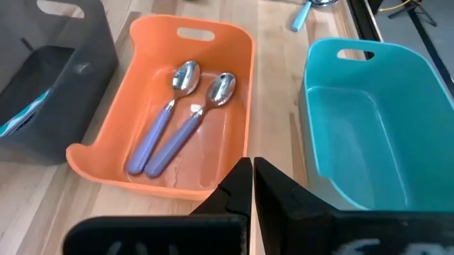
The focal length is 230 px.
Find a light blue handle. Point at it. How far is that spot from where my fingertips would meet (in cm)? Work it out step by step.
Where the fingertips would meet: at (253, 167), depth ≈ 10.9 cm
Light blue handle: at (157, 165), depth ≈ 25.4 cm
Forward = object depth − fingertip depth = 25.4 − 10.9 = 14.5 cm
Right of the fingertips ≈ -9.2 cm
Down from the fingertips ≈ 2.3 cm
Distance = √(forward² + right² + down²) = √(14.5² + (-9.2)² + 2.3²) = 17.3 cm
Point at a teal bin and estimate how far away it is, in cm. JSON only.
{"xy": [377, 105], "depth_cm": 32.4}
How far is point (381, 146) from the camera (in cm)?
29.6
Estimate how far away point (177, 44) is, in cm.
30.1
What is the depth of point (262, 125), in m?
0.303
